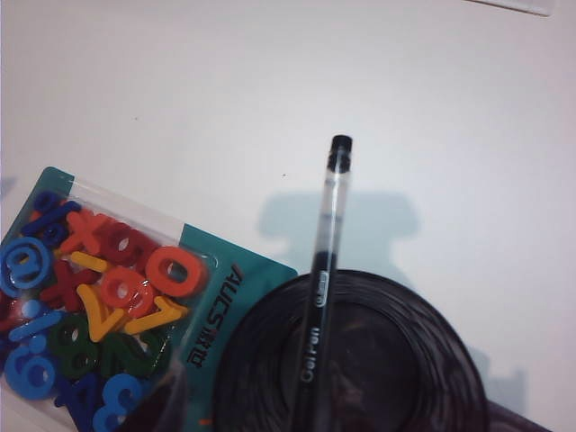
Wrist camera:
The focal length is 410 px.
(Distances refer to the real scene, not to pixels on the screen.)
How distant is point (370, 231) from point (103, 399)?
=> 16.2 centimetres.
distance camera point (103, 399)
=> 20.6 centimetres.
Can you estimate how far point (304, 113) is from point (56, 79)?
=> 17.6 centimetres.
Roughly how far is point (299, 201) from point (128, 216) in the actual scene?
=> 10.3 centimetres.
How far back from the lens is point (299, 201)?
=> 23.5 centimetres.
